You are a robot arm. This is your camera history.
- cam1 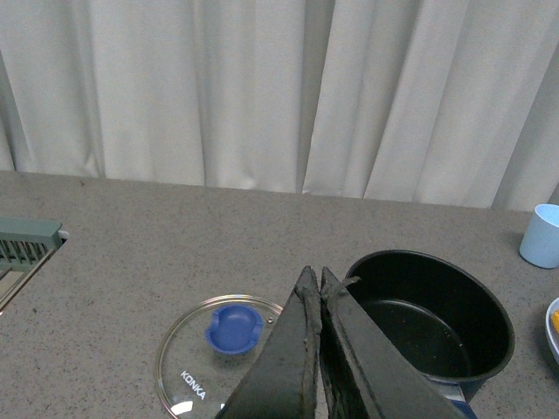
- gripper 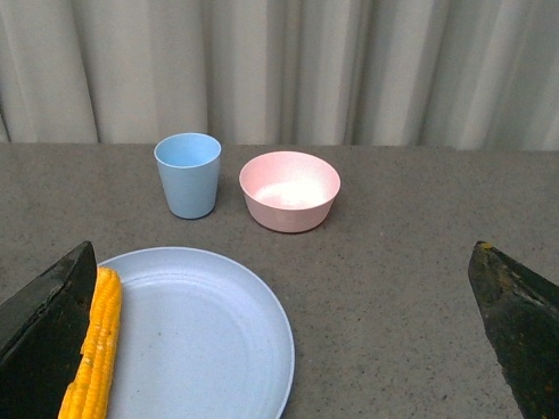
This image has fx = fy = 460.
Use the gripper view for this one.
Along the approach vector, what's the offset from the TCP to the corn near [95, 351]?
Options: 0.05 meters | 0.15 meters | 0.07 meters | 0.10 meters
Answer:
0.15 meters
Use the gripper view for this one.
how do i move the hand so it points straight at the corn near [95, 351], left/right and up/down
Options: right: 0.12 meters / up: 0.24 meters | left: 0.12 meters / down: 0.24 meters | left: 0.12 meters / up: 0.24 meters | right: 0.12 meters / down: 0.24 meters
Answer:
left: 0.12 meters / down: 0.24 meters
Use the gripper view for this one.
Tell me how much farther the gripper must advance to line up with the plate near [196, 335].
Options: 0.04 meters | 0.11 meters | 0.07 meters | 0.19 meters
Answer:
0.19 meters
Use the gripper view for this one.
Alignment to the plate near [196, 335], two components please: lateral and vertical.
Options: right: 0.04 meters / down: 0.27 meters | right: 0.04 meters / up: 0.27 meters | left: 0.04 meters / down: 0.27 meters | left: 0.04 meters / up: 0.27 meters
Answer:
left: 0.04 meters / down: 0.27 meters
